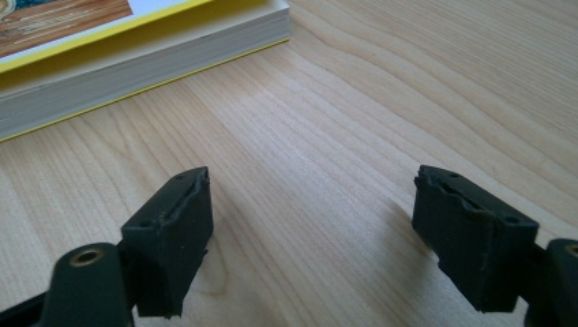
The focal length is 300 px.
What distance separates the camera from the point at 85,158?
11.8cm

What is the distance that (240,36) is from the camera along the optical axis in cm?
14.0

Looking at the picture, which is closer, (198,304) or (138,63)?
(198,304)

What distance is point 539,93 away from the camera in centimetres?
13.7

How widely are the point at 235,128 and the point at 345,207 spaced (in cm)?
5.6

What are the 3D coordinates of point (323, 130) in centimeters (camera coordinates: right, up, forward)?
(1.5, 1.4, 12.6)

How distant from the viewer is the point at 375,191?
0.367 ft

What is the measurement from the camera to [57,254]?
99 millimetres

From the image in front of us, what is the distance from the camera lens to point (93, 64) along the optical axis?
0.399ft

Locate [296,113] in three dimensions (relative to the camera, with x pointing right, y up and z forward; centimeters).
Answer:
(0.4, 2.2, 13.0)

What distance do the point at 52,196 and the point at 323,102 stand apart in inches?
4.46

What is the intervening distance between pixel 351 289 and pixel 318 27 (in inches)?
5.16

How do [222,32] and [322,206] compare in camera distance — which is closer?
[322,206]

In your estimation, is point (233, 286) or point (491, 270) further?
point (233, 286)

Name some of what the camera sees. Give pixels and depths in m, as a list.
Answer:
- book (137, 64): 0.128 m

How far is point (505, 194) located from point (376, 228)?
0.052 m

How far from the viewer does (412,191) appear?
0.367ft

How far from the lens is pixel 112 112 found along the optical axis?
130mm
